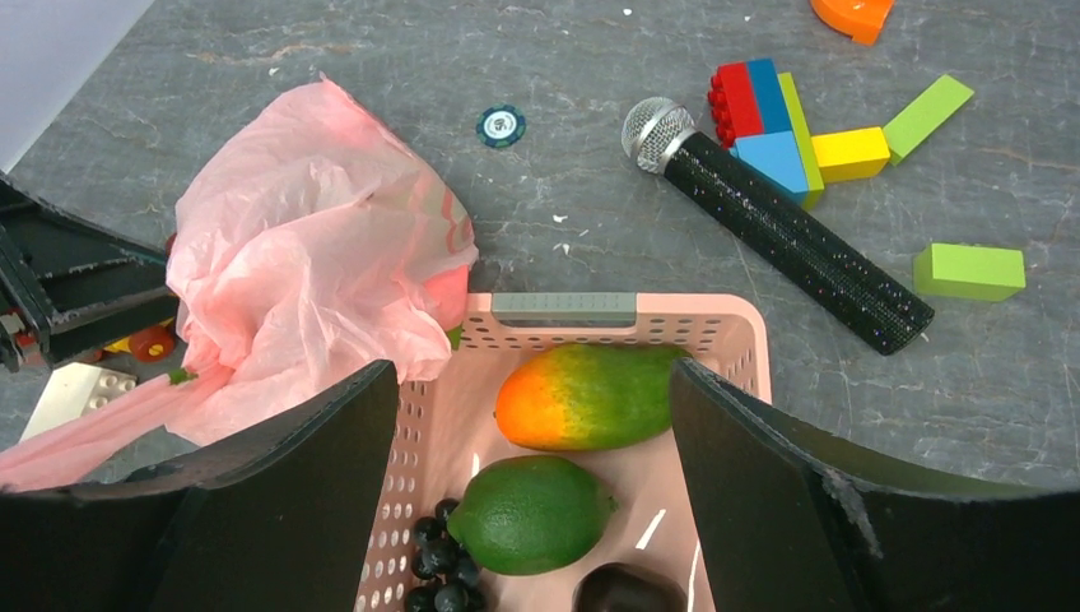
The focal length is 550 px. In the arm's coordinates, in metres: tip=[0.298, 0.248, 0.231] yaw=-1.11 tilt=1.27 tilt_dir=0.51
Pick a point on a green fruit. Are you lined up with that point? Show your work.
Green fruit: at (527, 514)
Going straight down, the gripper lands at: (580, 453)
Gap right in the image ≈ -0.026 m
Gap up in the image ≈ -0.034 m
Image right, in the arm's axes = (cos(yaw), sin(yaw)) = (cos(-1.11), sin(-1.11)) = (0.445, -0.896)
Image up, in the arm's axes = (-sin(yaw), cos(yaw)) = (0.896, 0.445)
Move = gap right × image right + gap up × image up = -0.026 × (0.445, -0.896) + (-0.034) × (0.896, 0.445) = (-0.042, 0.008) m
Goal = tip + move = (0.298, 0.248) + (-0.042, 0.008) = (0.256, 0.256) m
Distance to move = √((-0.042)² + 0.008²) = 0.043 m
Lined up (within 0.02 m)? 0.043 ≥ 0.02, so no
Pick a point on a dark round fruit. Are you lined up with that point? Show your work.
Dark round fruit: at (631, 589)
Going straight down, the gripper lands at: (580, 453)
Gap right in the image ≈ 0.025 m
Gap up in the image ≈ -0.069 m
Image right, in the arm's axes = (cos(yaw), sin(yaw)) = (cos(-1.11), sin(-1.11)) = (0.445, -0.896)
Image up, in the arm's axes = (-sin(yaw), cos(yaw)) = (0.896, 0.445)
Move = gap right × image right + gap up × image up = 0.025 × (0.445, -0.896) + (-0.069) × (0.896, 0.445) = (-0.051, -0.053) m
Goal = tip + move = (0.298, 0.248) + (-0.051, -0.053) = (0.247, 0.195) m
Distance to move = √((-0.051)² + (-0.053)²) = 0.074 m
Lined up (within 0.02 m)? 0.074 ≥ 0.02, so no
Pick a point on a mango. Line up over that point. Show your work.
Mango: at (586, 395)
Going straight down, the gripper lands at: (580, 453)
Gap right in the image ≈ 0.006 m
Gap up in the image ≈ 0.028 m
Image right, in the arm's axes = (cos(yaw), sin(yaw)) = (cos(-1.11), sin(-1.11)) = (0.445, -0.896)
Image up, in the arm's axes = (-sin(yaw), cos(yaw)) = (0.896, 0.445)
Move = gap right × image right + gap up × image up = 0.006 × (0.445, -0.896) + 0.028 × (0.896, 0.445) = (0.028, 0.007) m
Goal = tip + move = (0.298, 0.248) + (0.028, 0.007) = (0.326, 0.255) m
Distance to move = √(0.028² + 0.007²) = 0.029 m
Already lined up (within 0.02 m)? 0.029 ≥ 0.02, so no
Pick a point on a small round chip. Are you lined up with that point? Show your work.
Small round chip: at (499, 124)
Going straight down, the gripper lands at: (580, 453)
Gap right in the image ≈ -0.059 m
Gap up in the image ≈ 0.261 m
Image right, in the arm's axes = (cos(yaw), sin(yaw)) = (cos(-1.11), sin(-1.11)) = (0.445, -0.896)
Image up, in the arm's axes = (-sin(yaw), cos(yaw)) = (0.896, 0.445)
Move = gap right × image right + gap up × image up = -0.059 × (0.445, -0.896) + 0.261 × (0.896, 0.445) = (0.208, 0.169) m
Goal = tip + move = (0.298, 0.248) + (0.208, 0.169) = (0.506, 0.417) m
Distance to move = √(0.208² + 0.169²) = 0.268 m
Lined up (within 0.02 m)? 0.268 ≥ 0.02, so no
